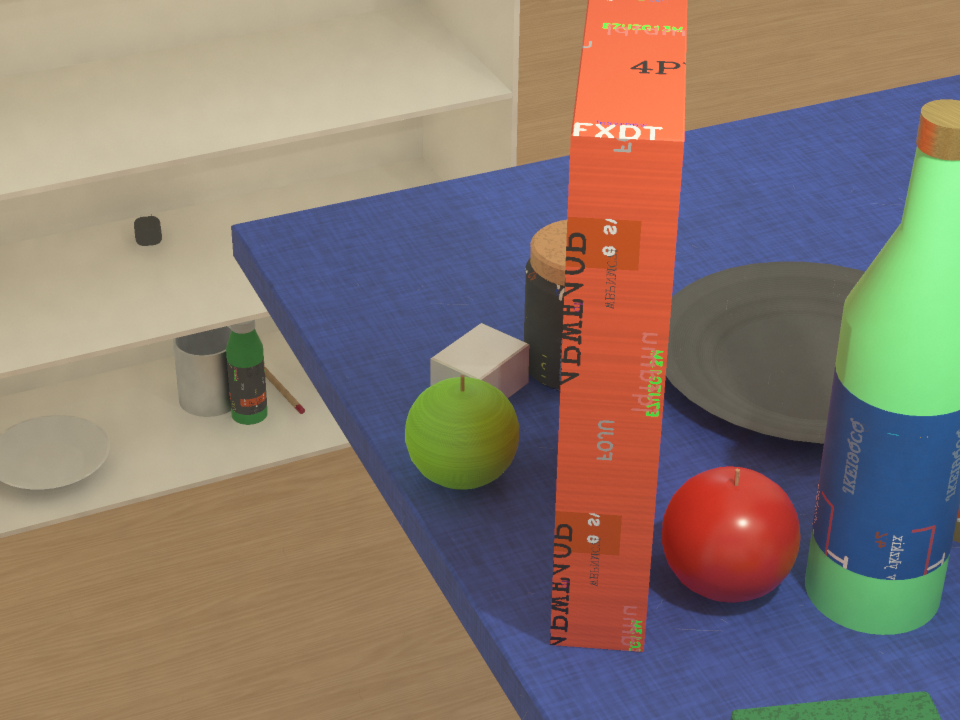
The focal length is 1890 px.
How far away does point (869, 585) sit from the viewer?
40.34 inches

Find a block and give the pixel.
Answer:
(484, 360)

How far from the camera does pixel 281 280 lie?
133.4cm

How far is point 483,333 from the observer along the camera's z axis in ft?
4.02

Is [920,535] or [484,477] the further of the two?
[484,477]

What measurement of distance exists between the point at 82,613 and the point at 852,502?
4.019ft

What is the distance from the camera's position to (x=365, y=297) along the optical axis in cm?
131.7

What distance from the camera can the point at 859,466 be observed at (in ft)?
3.24

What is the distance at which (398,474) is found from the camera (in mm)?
1155

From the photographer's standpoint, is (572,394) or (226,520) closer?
(572,394)

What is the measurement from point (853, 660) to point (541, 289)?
0.31m

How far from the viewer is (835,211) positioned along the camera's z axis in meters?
1.42

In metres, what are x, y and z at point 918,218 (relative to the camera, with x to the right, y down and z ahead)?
(0.214, -0.069, 0.922)

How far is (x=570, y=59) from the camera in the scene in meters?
3.15

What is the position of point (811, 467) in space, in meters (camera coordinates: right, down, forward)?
(0.204, 0.066, 1.164)

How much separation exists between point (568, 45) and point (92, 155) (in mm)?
1377

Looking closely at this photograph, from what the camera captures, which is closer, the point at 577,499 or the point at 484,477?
the point at 577,499

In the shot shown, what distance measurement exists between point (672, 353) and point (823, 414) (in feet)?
0.35
